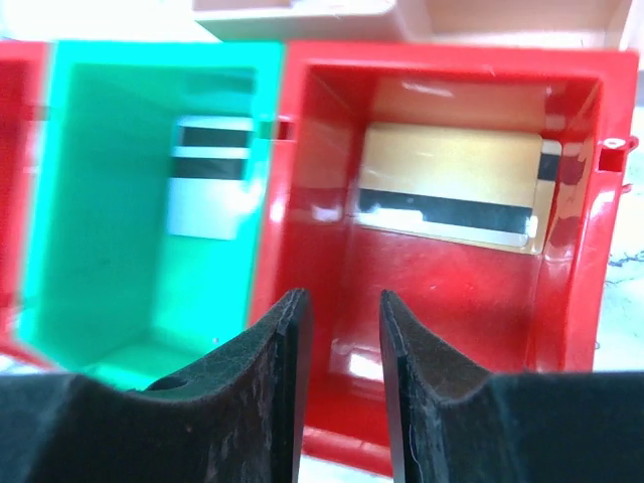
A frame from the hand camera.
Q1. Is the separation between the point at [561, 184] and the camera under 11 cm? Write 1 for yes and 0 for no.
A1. 0

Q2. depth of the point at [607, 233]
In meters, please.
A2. 0.122

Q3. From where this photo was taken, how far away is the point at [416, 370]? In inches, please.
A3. 3.1

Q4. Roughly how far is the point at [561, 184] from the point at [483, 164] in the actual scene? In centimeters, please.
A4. 3.6

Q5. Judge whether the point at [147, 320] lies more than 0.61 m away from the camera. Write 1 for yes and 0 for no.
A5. 0

